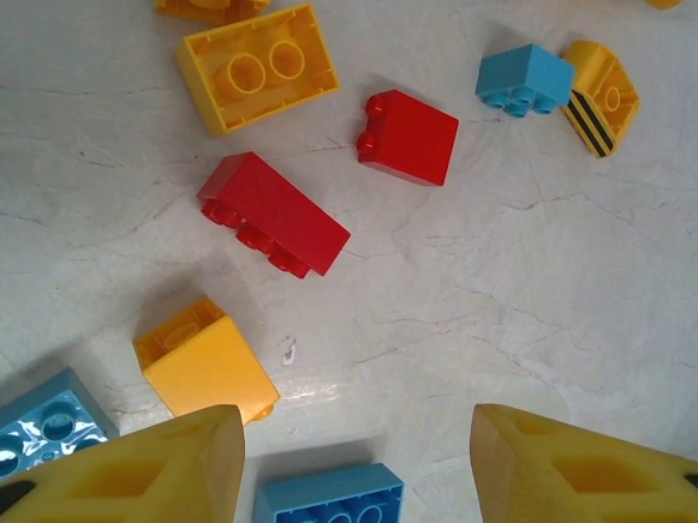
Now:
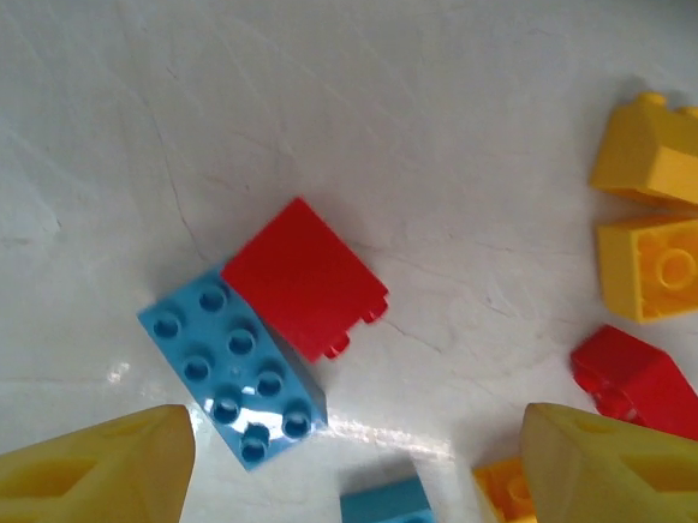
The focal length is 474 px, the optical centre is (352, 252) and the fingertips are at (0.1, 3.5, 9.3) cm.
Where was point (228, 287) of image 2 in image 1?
out of view
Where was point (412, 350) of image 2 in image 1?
[4, 230]
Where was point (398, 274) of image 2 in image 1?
out of view
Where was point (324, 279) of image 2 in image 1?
out of view
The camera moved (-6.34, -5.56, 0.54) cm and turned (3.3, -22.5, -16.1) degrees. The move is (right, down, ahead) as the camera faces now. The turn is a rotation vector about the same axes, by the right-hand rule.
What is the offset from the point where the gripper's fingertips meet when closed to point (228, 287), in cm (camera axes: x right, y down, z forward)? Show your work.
In image 1: out of view, so can't triangulate
Depth by eye ≈ 14.4 cm
Right of the camera = (x − centre x) × depth ÷ focal length = (228 − 352) × 14.4 ÷ 474 = -3.8 cm
Down from the camera = (y − centre y) × depth ÷ focal length = (287 − 252) × 14.4 ÷ 474 = 1.1 cm
Offset = (right, down, depth) − fingertips = (-3.8, 1.1, 14.4) − (0.1, 3.5, 9.3) = (-3.9, -2.4, 5.1) cm
If I closed now, would that point be between the fingertips? no
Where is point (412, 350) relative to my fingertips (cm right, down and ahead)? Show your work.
In image 1: (4, 230)
Lens distortion: small
Corrected for the turn = (4, 230) rotated by (-3.3, 22.5, 16.1) degrees = (247, 203)
Disparity in x = 247 − 412 = -165 px
Pixels from centre = 247 − 352 = -105 px
Depth = (focal length × move right − pixels from centre × move ahead) ÷ disparity = (474 × (-6.34) − (-105) × 0.54) ÷ (-165) = (-3005.16 − (-56.7)) ÷ (-165) = -2948.46 ÷ (-165) = 17.9 cm
Right of the camera = (x − centre x) × depth ÷ focal length = (412 − 352) × 17.9 ÷ 474 = 2.3 cm
Down from the camera = (y − centre y) × depth ÷ focal length = (350 − 252) × 17.9 ÷ 474 = 3.7 cm
Offset = (right, down, depth) − fingertips = (2.3, 3.7, 17.9) − (0.1, 3.5, 9.3) = (2.2, 0.2, 8.6) cm
If I closed now, would that point be between the fingertips? no
